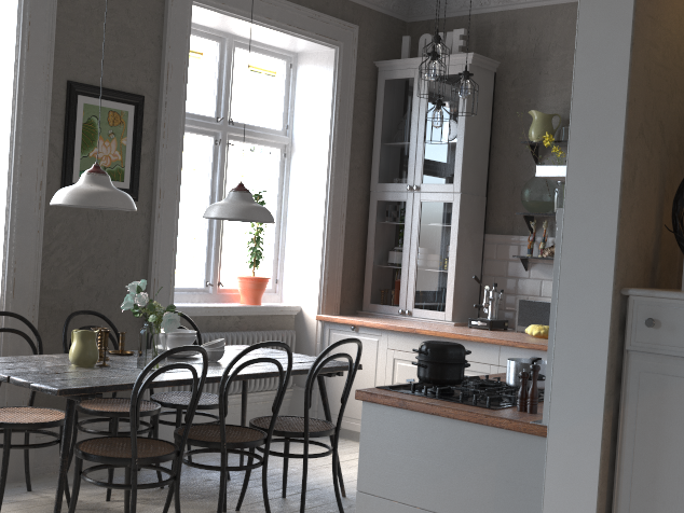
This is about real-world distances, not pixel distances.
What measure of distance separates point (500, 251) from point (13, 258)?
3412 mm

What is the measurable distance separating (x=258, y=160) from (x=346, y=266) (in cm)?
506

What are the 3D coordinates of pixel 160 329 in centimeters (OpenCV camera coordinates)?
(-83, 33, 436)

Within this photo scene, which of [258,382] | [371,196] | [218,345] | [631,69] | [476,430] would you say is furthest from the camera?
[371,196]

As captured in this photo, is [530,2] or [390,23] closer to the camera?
[530,2]

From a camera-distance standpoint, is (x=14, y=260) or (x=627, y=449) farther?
(x=14, y=260)

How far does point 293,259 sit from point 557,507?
4.41m

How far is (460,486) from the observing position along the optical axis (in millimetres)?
3093

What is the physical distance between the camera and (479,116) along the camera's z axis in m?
6.79

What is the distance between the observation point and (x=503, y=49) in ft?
22.8

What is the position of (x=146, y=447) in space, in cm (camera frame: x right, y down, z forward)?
(-84, 82, 408)

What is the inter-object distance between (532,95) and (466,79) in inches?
58.3

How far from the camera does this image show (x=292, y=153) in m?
7.09

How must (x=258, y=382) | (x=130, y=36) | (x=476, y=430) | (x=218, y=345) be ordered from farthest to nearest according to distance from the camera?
(x=258, y=382) > (x=130, y=36) > (x=218, y=345) > (x=476, y=430)

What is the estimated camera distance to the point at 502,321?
21.5 feet

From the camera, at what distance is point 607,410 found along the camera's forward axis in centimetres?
274

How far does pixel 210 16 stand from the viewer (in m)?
6.11

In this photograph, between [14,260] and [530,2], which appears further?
[530,2]

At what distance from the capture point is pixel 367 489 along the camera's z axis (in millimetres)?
3336

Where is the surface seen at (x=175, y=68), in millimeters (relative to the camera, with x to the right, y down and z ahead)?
(-998, -1126, 5724)

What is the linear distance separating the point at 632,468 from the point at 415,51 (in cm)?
522

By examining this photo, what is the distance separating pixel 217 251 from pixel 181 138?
1.06 metres

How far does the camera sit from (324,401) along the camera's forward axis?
512cm
